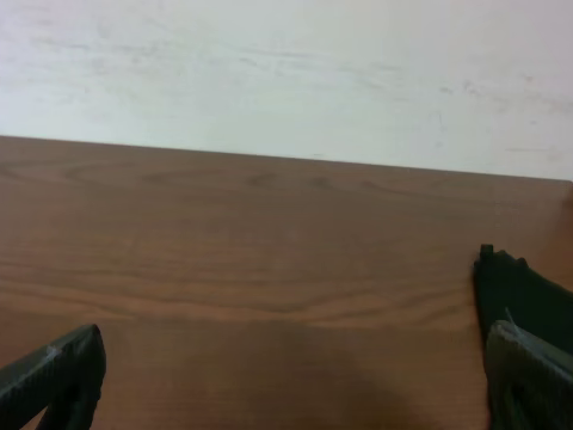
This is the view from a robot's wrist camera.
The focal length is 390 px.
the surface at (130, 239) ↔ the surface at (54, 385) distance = 343mm
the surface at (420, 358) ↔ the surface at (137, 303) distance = 237mm
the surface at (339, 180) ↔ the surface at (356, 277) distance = 218mm
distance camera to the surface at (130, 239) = 402mm
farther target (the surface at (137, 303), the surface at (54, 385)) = the surface at (137, 303)
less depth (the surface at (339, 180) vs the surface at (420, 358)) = the surface at (420, 358)
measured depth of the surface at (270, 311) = 337mm
